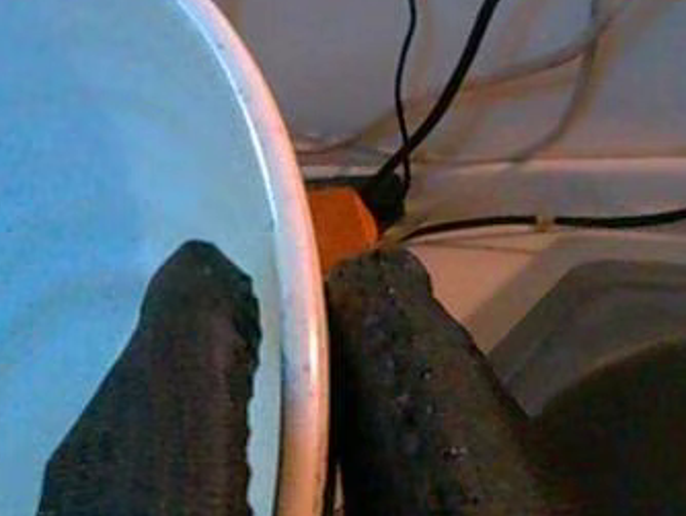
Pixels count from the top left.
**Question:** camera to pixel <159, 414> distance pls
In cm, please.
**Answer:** It's 6.7 cm away.

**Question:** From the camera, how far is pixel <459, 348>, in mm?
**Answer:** Its depth is about 77 mm.

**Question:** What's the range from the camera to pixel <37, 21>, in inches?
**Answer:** Approximately 5.2 in.

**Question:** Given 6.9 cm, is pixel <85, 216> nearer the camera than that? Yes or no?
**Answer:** No.

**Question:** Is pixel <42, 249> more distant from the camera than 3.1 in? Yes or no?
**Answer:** Yes.

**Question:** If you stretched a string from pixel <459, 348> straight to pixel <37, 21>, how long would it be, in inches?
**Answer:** About 3.8 in, straight-line.

